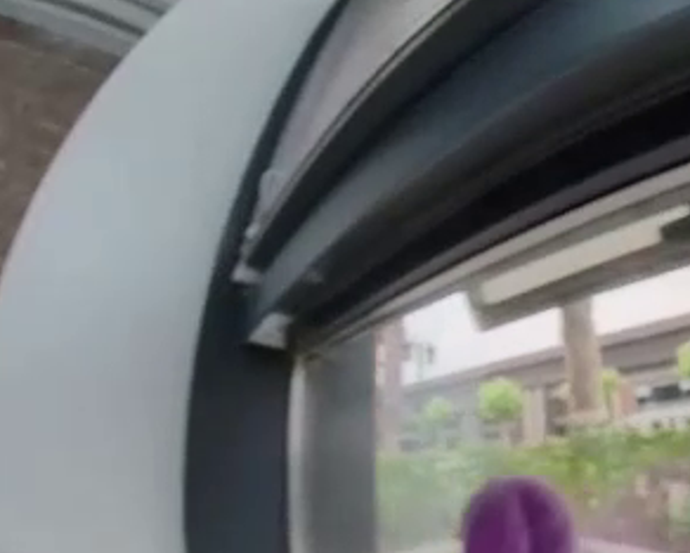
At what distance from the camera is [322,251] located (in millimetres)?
254

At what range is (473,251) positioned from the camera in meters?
0.21

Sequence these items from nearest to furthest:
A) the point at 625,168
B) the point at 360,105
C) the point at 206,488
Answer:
the point at 625,168 < the point at 360,105 < the point at 206,488

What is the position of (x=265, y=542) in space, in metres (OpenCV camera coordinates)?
(-0.115, 0.284, 0.359)

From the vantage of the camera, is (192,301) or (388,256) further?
(192,301)

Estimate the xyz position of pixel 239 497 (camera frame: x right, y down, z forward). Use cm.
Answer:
(-13.5, 23.1, 37.6)

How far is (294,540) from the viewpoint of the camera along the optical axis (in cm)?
36.0

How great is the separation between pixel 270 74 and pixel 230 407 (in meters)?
0.54

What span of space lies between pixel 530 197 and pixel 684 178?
0.08 m

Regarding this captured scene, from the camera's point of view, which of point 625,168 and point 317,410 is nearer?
point 625,168

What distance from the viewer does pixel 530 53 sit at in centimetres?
12.6

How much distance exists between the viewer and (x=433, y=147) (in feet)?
0.55

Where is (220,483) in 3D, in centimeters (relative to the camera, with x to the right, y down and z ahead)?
(-15.3, 21.3, 37.8)

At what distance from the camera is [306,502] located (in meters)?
0.38

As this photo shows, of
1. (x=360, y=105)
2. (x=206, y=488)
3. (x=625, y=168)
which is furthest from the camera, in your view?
(x=206, y=488)

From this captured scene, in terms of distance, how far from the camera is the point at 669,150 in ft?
0.35

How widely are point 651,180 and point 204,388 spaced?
447 mm

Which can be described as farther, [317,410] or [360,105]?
[317,410]

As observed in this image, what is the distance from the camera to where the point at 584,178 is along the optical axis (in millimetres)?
142

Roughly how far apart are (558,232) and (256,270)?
0.33m

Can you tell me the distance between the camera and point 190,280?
47.0cm

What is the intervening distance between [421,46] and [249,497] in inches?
17.07

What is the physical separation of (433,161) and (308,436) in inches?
13.97
